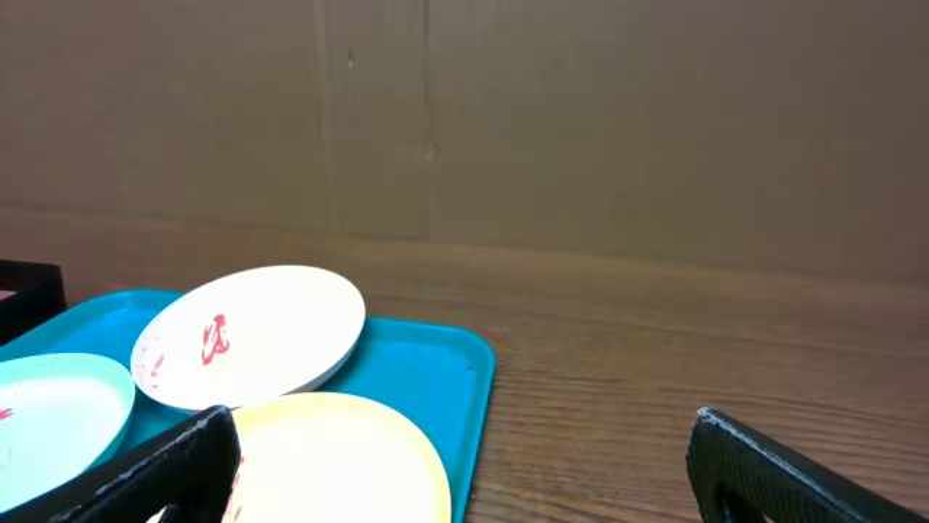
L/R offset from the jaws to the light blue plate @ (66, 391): Left 30.5 cm
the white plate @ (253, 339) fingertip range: 36.7 cm
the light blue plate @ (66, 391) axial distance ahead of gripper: 21.0 cm
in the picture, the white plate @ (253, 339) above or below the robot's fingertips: Above
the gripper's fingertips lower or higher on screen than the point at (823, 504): Higher
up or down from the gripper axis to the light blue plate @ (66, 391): Down
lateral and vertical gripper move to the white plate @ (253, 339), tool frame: Left 18.3 cm and down 16.3 cm
